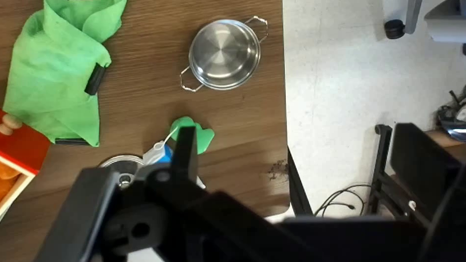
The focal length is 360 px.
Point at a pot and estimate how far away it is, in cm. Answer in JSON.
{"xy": [221, 53], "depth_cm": 51.1}
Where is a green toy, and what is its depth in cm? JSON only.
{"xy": [204, 138], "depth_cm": 55.2}
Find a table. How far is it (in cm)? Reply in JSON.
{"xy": [245, 113], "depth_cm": 56.6}
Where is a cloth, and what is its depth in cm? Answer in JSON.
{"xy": [53, 68], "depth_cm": 45.6}
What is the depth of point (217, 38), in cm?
49.9
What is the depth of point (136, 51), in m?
0.492
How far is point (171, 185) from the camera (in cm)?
11.3
